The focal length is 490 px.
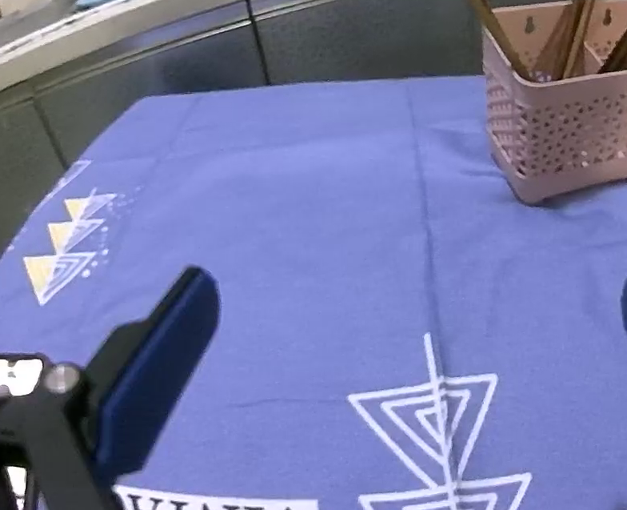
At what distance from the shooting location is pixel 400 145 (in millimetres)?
418

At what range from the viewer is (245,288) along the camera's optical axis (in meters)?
0.346

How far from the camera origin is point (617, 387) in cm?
23.2

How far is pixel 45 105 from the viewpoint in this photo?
0.676m

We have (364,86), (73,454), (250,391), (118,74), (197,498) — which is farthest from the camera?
(118,74)

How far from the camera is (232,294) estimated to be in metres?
0.345

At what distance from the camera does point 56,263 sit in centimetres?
40.5

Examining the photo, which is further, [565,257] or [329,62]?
[329,62]

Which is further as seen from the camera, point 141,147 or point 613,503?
point 141,147

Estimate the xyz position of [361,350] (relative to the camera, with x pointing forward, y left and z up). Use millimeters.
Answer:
(294, -27, -58)

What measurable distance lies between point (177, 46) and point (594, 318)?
66.0cm

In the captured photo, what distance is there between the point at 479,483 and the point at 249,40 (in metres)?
0.671

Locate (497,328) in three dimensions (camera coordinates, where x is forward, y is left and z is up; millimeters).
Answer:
(280, -107, -47)

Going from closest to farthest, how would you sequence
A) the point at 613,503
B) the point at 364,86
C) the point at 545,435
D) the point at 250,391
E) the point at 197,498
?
1. the point at 613,503
2. the point at 545,435
3. the point at 197,498
4. the point at 250,391
5. the point at 364,86

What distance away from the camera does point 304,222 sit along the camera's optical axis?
37.9 cm

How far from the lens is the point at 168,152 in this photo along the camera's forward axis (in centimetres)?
49.7

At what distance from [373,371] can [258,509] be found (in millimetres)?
106

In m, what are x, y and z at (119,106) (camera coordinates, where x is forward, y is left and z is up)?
(0.713, 0.314, 0.212)

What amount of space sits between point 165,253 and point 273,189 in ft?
0.348

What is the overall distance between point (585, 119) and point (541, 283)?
0.378ft

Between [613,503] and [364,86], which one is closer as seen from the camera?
[613,503]

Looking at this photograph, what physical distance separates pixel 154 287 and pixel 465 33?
69.2 centimetres

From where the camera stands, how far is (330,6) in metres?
0.689
